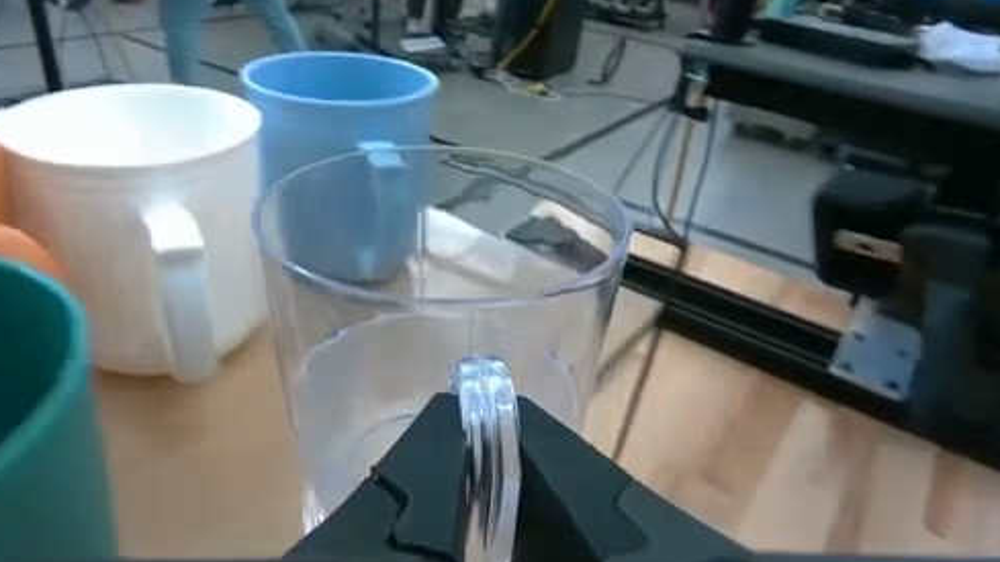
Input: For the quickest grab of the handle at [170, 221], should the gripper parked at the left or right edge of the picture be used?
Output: Left.
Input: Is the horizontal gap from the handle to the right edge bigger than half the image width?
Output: Yes.
